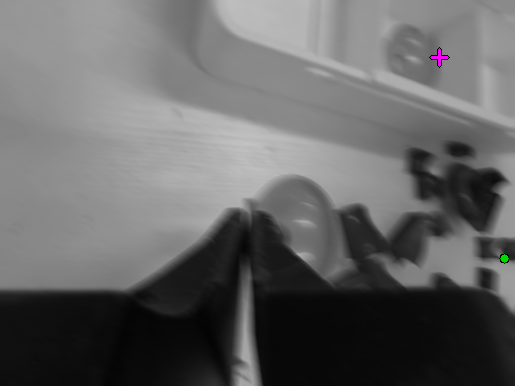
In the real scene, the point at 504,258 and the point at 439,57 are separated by 167 millimeters, point to point.
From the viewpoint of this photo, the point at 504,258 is 321 millimeters away.
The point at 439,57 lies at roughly 297 millimeters from the camera.
